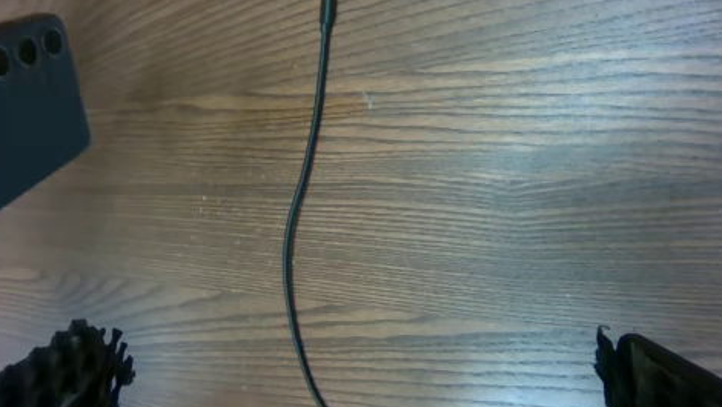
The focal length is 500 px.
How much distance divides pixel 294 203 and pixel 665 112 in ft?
0.805

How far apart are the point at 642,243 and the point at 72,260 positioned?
0.512 m

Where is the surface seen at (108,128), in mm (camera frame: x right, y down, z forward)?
(-235, -70, 463)

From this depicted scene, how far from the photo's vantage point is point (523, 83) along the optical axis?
29.0 cm

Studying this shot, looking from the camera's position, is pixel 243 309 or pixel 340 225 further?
pixel 243 309

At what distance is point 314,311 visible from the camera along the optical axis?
0.383 meters

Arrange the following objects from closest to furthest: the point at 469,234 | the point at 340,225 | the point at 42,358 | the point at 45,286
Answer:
the point at 42,358 → the point at 469,234 → the point at 340,225 → the point at 45,286

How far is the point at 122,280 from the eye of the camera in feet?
1.585

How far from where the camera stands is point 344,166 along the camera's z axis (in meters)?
0.353

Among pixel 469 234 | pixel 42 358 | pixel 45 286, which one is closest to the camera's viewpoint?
pixel 42 358

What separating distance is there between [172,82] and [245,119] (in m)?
0.083

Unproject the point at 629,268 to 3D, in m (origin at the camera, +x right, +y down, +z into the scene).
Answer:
(0.151, 0.036, 0.278)

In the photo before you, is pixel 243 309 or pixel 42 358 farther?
pixel 243 309

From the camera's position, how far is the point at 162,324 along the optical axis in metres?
0.466

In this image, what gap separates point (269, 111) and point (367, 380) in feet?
0.694

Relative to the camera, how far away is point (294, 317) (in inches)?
15.46

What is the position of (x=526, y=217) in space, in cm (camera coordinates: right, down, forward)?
(10.0, 0.8, 30.0)

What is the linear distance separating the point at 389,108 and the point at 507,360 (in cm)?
17.9

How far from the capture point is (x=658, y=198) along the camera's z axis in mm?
267

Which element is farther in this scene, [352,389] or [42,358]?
[352,389]

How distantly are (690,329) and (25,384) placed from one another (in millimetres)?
303

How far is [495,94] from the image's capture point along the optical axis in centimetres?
29.8

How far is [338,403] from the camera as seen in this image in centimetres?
38.5
